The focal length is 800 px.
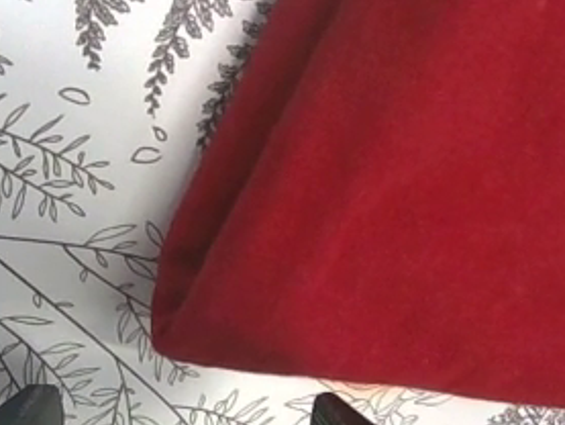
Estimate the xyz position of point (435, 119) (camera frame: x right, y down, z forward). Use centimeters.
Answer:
(2.6, -1.6, 14.5)

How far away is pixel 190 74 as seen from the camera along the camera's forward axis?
0.13 meters

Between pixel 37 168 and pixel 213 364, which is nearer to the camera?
pixel 37 168

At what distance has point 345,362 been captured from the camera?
165 mm

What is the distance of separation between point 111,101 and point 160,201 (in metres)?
0.02

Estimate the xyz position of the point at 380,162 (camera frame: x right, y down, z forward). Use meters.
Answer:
(0.017, -0.008, 0.144)

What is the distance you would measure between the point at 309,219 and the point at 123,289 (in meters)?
0.04

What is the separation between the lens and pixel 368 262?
0.509 ft

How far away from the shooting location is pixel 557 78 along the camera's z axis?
155 mm

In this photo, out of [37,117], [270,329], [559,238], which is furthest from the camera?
[559,238]

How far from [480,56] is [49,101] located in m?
0.07

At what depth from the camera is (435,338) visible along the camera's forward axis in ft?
0.57

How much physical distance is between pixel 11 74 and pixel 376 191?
6.6cm

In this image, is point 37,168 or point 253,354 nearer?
point 37,168

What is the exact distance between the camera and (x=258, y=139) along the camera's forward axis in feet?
0.46

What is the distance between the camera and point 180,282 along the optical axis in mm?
145

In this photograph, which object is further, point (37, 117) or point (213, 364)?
point (213, 364)

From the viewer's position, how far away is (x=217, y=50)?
134mm

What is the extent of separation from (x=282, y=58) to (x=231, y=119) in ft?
0.04

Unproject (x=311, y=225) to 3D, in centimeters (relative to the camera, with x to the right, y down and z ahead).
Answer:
(0.5, 0.3, 14.4)

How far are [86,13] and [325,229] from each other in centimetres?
5.5

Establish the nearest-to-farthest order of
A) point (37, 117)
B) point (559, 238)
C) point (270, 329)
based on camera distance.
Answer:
point (37, 117) < point (270, 329) < point (559, 238)

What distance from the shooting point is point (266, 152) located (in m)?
0.14
